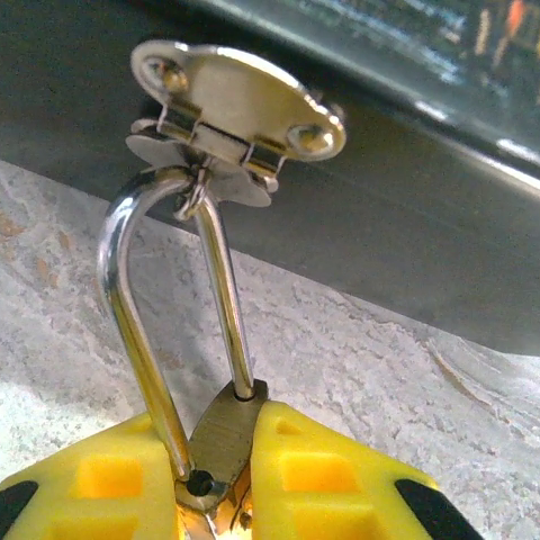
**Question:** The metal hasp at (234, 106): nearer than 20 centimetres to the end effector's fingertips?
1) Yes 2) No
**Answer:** 1

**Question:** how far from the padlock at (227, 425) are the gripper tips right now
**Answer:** 0.4 centimetres.

